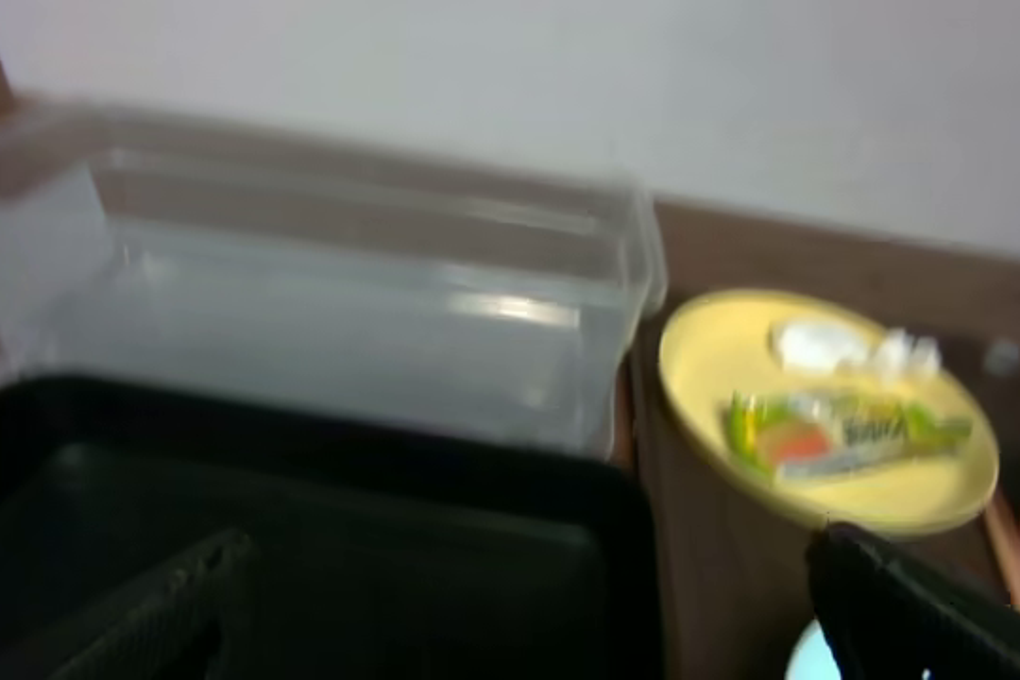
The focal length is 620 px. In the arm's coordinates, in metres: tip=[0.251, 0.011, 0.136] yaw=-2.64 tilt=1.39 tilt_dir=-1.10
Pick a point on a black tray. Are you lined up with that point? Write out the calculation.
Black tray: pixel (301, 531)
Going straight down, the gripper lands: below the image
Gap right in the image ~ -0.072 m
Gap up in the image ~ 0.101 m
Image right, in the arm's axes = (cos(yaw), sin(yaw)) = (cos(-2.64), sin(-2.64)) = (-0.877, -0.481)
Image up, in the arm's axes = (-sin(yaw), cos(yaw)) = (0.481, -0.877)
Move = gap right * image right + gap up * image up = -0.072 * (-0.877, -0.481) + 0.101 * (0.481, -0.877) = (0.112, -0.054) m
Goal = tip + move = (0.251, 0.011) + (0.112, -0.054) = (0.363, -0.043) m
Length of the move = sqrt(0.112**2 + (-0.054)**2) = 0.124 m
Lined up (within 0.02 m)? 0.124 >= 0.02, so no
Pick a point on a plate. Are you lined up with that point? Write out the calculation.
Plate: pixel (905, 482)
Going straight down, the gripper lands: below the image
Gap right in the image ~ 0.223 m
Gap up in the image ~ 0.156 m
Image right, in the arm's axes = (cos(yaw), sin(yaw)) = (cos(-2.64), sin(-2.64)) = (-0.877, -0.481)
Image up, in the arm's axes = (-sin(yaw), cos(yaw)) = (0.481, -0.877)
Move = gap right * image right + gap up * image up = 0.223 * (-0.877, -0.481) + 0.156 * (0.481, -0.877) = (-0.121, -0.244) m
Goal = tip + move = (0.251, 0.011) + (-0.121, -0.244) = (0.130, -0.233) m
Length of the move = sqrt((-0.121)**2 + (-0.244)**2) = 0.272 m
Lined up (within 0.02 m)? 0.272 >= 0.02, so no
